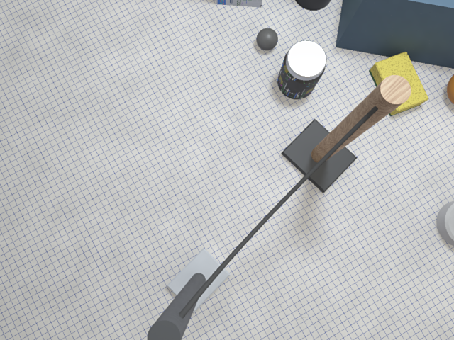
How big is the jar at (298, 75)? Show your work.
Real size ≈ 10.6 cm
Opposite edges: (288, 96), (315, 42)
Size in pixels = √((315 − 288)² + (96 − 42)²) = 60 px
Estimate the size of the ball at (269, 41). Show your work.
Real size ≈ 3.9 cm
Opposite edges: (259, 31), (275, 47)
Size in pixels = √((275 − 259)² + (47 − 31)²) = 23 px
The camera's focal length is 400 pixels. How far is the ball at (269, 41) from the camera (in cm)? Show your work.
Distance from the camera = focal length × real size ÷ size in pixels = 400 × 3.9 ÷ 23 = 67.8 cm
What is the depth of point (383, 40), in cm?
69.7
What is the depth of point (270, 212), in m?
0.454
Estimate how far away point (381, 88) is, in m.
0.390
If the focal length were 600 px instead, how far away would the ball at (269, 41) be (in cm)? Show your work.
Distance from the camera = focal length × real size ÷ size in pixels = 600 × 3.9 ÷ 23 = 101.7 cm
